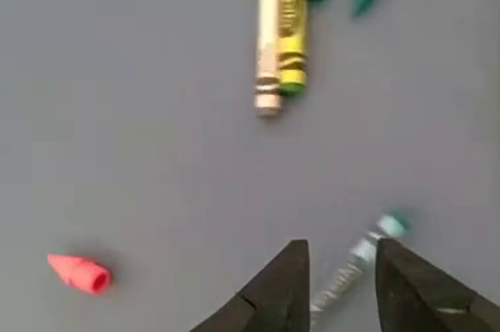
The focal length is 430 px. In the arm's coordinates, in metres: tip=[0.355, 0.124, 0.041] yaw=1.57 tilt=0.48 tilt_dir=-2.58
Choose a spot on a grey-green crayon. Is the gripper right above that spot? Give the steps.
Grey-green crayon: pixel (366, 249)
Where the gripper would land: (370, 244)
Offset right in the picture ≈ -0.001 m
Offset up in the picture ≈ -0.002 m
Picture right, in the arm's axes = (cos(yaw), sin(yaw)) = (cos(1.57), sin(1.57)) = (0.001, 1.000)
Picture up, in the arm's axes = (-sin(yaw), cos(yaw)) = (-1.000, 0.001)
Move = offset right · picture right + offset up · picture up = -0.001 · (0.001, 1.000) + (-0.002) · (-1.000, 0.001) = (0.002, -0.001) m
Target = tip + move = (0.355, 0.124) + (0.002, -0.001) = (0.357, 0.123) m
Distance to move = √(0.002² + (-0.001)²) = 0.002 m
Lined up (within 0.02 m)? 0.002 < 0.02, so yes
